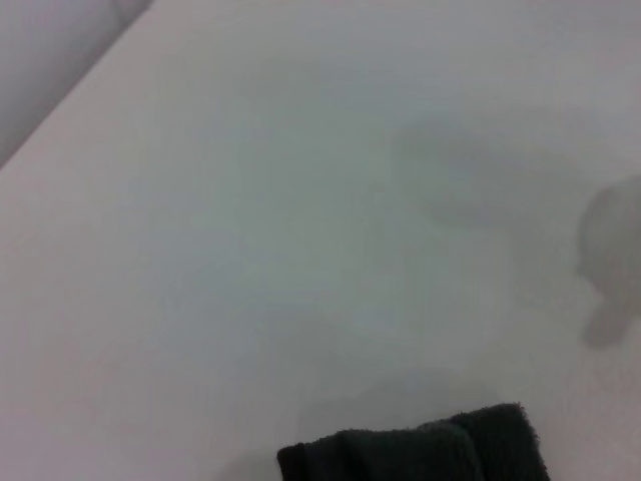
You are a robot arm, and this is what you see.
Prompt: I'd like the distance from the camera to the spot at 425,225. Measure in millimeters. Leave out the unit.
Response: 270

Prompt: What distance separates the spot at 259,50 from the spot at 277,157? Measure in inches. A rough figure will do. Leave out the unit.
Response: 3

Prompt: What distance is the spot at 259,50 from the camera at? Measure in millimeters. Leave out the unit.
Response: 351

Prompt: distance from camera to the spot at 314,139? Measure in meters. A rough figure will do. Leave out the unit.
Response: 0.31

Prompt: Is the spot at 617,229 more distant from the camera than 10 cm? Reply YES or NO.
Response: YES

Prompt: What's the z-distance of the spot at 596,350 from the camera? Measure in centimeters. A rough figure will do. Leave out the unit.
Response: 23

